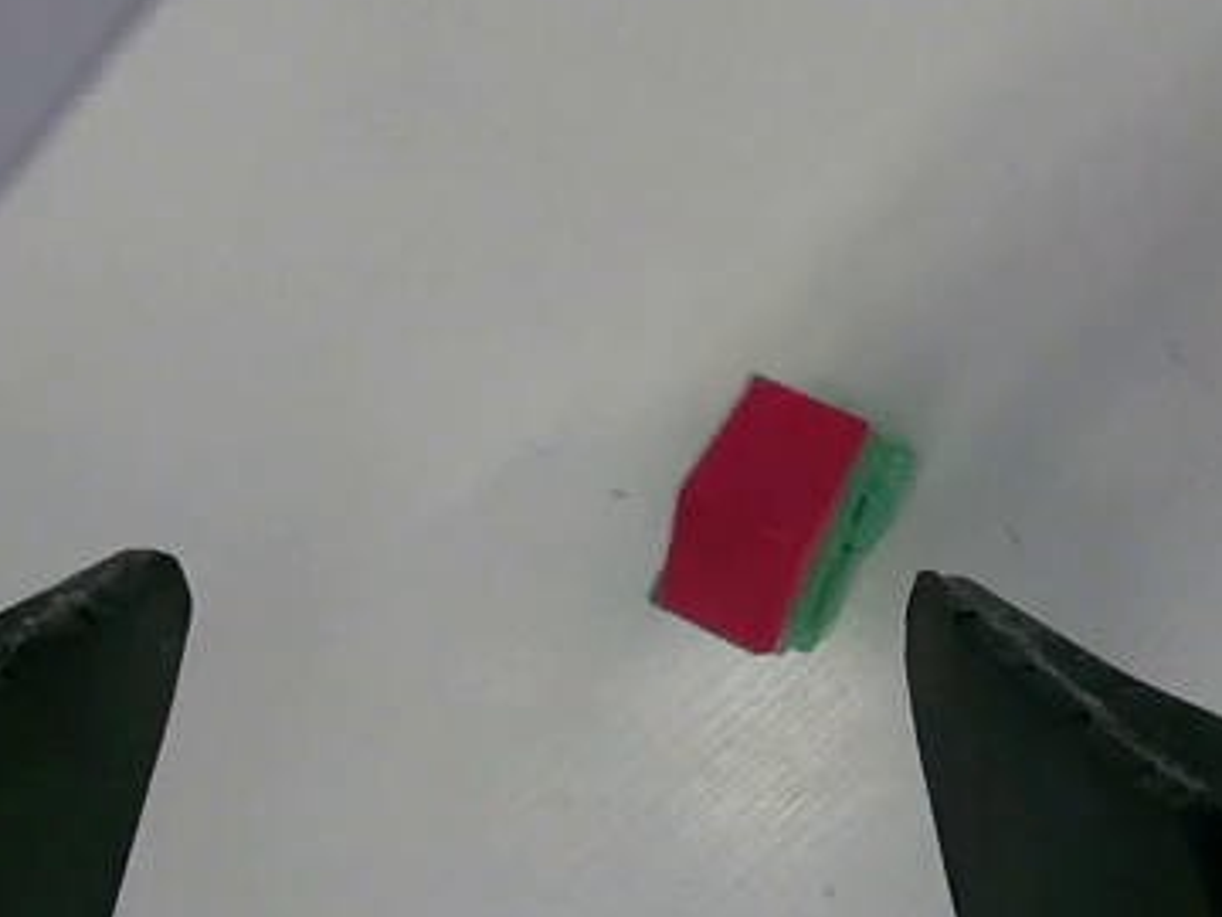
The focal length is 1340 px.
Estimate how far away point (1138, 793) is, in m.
0.09
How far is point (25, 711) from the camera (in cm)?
11.3
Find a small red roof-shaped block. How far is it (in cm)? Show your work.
Position in the image: (768, 483)
Opposite edges: (705, 627), (804, 396)
Span in pixels = sqrt((804 - 705)**2 + (627 - 396)**2) = 251 px
True span ~ 5.7 cm
Distance = focal length * true span / span in pixels = 1340 * 5.7 / 251 = 30.4 cm
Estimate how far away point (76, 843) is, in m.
0.12
